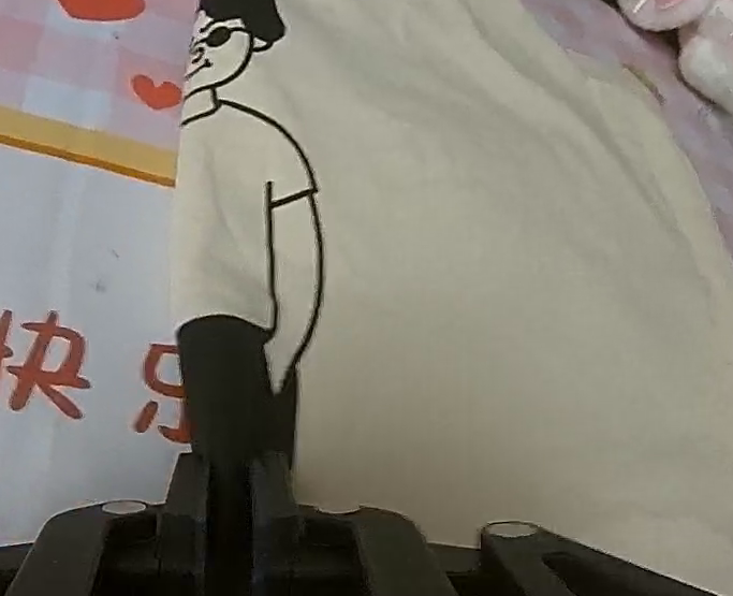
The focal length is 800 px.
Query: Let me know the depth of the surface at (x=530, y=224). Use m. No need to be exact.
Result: 0.25 m.
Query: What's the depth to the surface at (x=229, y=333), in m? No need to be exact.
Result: 0.17 m.
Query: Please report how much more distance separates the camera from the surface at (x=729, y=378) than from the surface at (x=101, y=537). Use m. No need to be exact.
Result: 0.17 m.
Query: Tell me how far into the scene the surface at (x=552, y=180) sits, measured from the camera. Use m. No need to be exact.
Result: 0.27 m.
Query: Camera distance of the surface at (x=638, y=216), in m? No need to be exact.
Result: 0.29 m.
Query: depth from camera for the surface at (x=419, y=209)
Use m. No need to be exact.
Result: 0.22 m.
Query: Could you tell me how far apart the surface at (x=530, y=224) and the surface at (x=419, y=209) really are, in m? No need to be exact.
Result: 0.04 m.
